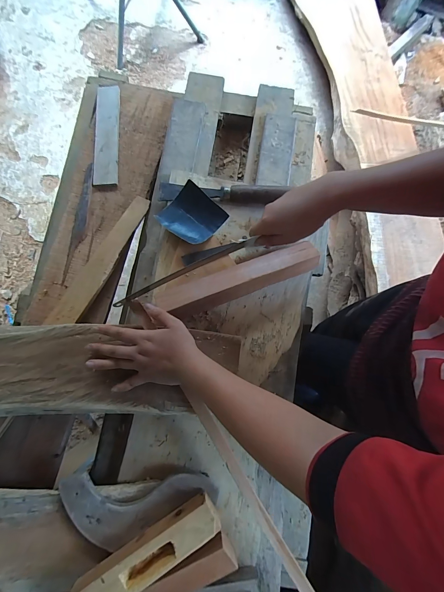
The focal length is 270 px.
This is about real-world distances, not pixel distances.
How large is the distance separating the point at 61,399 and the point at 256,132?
61.8 centimetres

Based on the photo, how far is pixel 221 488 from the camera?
1.407 ft

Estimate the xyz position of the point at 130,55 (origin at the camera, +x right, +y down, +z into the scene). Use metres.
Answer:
(-0.493, -1.300, 1.443)

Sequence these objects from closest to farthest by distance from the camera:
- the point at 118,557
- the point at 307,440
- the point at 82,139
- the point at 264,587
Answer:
the point at 307,440
the point at 118,557
the point at 264,587
the point at 82,139

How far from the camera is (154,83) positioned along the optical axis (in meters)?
1.443

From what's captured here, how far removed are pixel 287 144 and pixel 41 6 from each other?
1.892 metres

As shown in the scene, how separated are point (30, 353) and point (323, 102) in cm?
166.9

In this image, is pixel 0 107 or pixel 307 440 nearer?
pixel 307 440

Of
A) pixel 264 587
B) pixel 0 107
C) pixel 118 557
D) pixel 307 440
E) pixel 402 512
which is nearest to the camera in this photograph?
pixel 402 512

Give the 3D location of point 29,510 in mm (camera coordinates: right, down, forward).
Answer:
(-290, 324, 403)

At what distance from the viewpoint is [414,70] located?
1.445 meters

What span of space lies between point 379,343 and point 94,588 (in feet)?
1.778

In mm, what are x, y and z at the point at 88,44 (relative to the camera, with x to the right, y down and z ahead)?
(-729, -1373, 1460)

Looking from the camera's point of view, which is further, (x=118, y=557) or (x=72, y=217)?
(x=72, y=217)

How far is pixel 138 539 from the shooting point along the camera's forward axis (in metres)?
0.382

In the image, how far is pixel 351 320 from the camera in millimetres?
631

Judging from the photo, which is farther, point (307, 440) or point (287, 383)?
point (287, 383)

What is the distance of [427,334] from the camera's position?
0.943 ft

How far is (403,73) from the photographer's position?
4.620ft

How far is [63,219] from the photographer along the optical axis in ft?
1.821

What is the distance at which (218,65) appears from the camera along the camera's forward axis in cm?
148.7

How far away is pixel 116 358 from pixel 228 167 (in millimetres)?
486

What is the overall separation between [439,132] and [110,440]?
5.269ft
